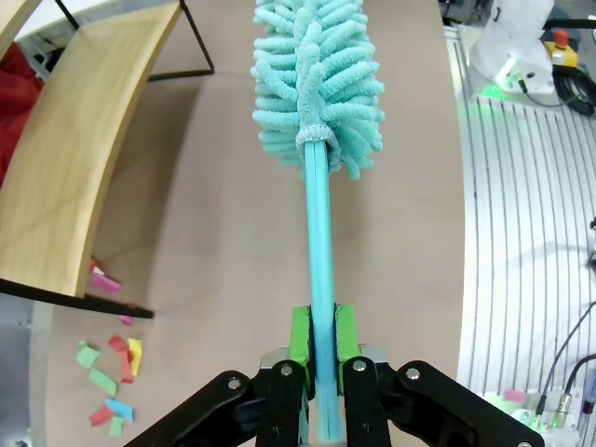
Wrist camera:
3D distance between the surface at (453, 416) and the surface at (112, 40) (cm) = 52
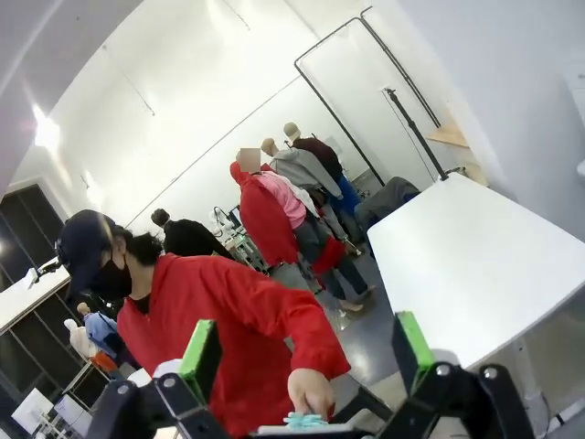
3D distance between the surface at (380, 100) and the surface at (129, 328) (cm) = 341
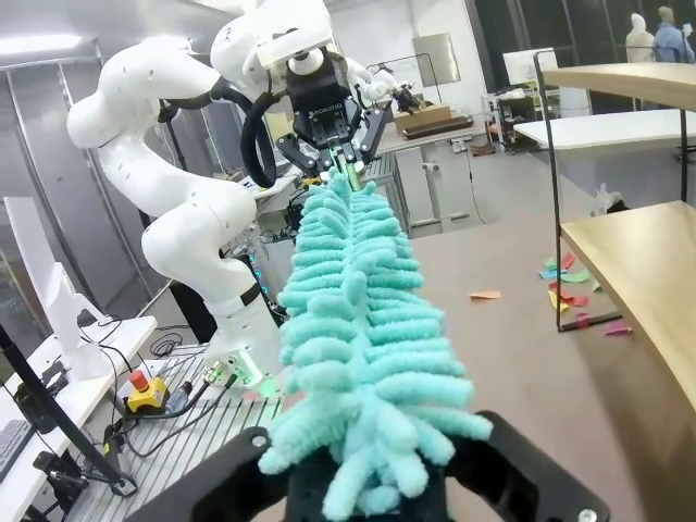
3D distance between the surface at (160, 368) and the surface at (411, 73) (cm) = 527
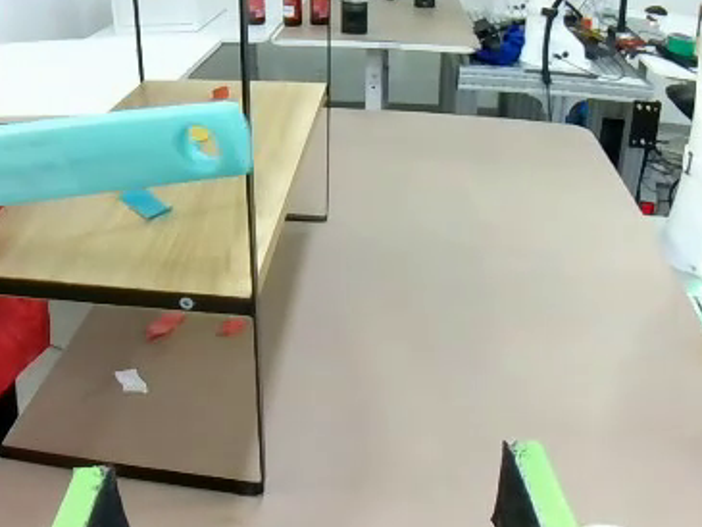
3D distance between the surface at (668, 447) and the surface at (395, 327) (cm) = 26
